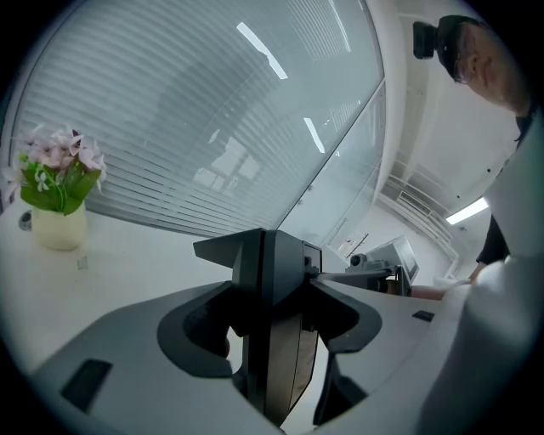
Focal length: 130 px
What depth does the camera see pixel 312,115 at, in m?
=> about 0.436 metres
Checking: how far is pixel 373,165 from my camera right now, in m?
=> about 1.305 metres
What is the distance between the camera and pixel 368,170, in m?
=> about 1.260 metres
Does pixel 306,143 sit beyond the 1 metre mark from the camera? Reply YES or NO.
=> NO
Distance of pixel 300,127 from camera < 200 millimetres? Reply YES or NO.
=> NO
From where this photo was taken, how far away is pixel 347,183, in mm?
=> about 1019 millimetres
